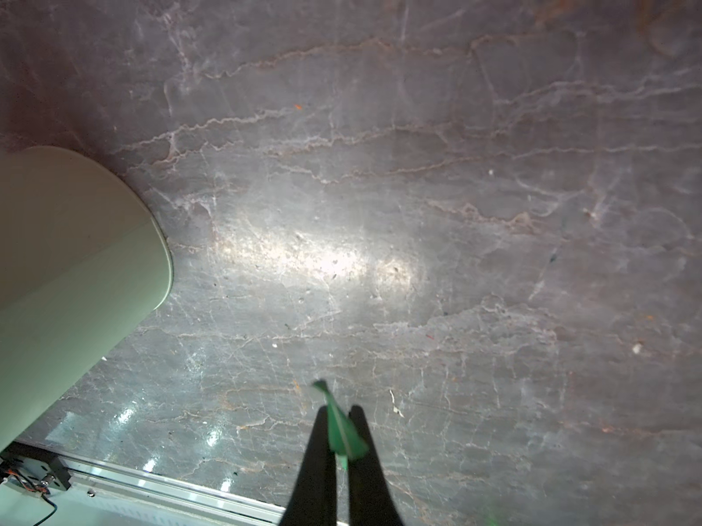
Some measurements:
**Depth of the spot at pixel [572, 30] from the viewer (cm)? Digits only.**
10.1

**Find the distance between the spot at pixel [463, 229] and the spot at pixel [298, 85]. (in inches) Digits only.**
3.7

